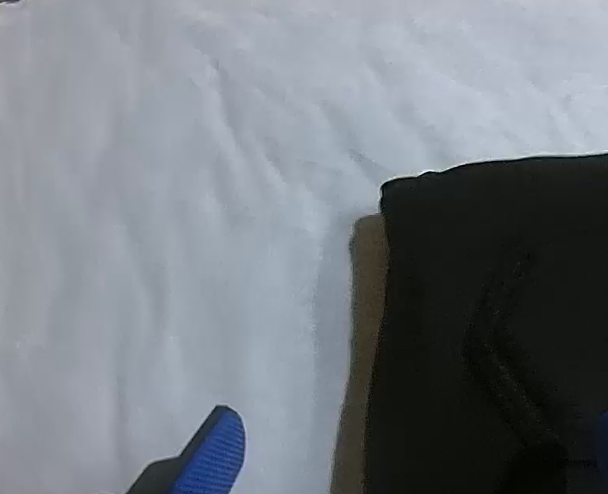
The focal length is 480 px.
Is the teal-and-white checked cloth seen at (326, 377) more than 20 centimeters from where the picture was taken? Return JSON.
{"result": null}
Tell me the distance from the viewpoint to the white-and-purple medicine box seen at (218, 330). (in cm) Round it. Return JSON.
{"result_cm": null}
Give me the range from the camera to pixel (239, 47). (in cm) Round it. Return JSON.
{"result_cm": 36}
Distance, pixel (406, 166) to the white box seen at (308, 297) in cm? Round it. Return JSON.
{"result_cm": null}
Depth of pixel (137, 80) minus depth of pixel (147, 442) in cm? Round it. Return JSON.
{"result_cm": 14}
